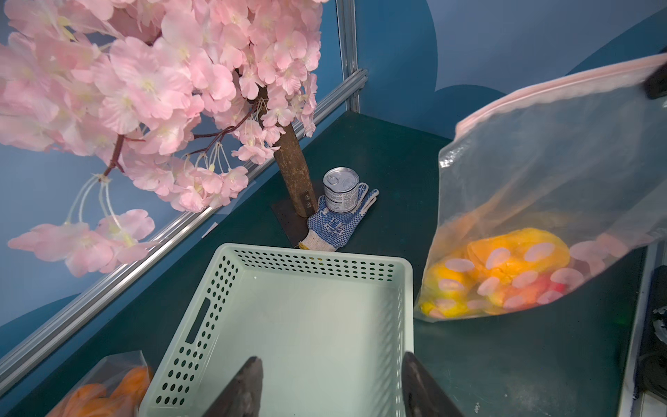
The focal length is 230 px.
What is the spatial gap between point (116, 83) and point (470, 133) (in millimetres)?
232

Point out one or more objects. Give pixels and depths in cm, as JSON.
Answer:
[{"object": "tin can", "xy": [341, 191], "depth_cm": 46.5}, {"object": "dotted glove", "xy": [336, 223], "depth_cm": 48.9}, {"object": "bag", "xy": [541, 162], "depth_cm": 16.7}]

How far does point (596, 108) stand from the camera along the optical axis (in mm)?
143

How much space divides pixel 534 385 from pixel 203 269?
0.580 metres

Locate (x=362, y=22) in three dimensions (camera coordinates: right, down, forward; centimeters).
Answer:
(8.3, -48.1, 58.8)

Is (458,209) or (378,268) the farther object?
(378,268)

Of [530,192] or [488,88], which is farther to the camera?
[488,88]

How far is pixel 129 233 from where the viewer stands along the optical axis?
0.528ft

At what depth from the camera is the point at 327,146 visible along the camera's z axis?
0.653m

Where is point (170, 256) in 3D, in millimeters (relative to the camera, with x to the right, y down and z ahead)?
(-340, 60, 500)

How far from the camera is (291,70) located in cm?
26.3

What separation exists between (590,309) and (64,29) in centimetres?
63.1

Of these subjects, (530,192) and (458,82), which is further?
(458,82)

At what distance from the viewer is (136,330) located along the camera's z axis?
1.424 feet

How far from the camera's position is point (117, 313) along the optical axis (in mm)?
457

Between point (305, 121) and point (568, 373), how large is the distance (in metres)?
0.488

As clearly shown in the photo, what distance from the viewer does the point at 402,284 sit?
13.84 inches

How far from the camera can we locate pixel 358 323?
0.387 metres
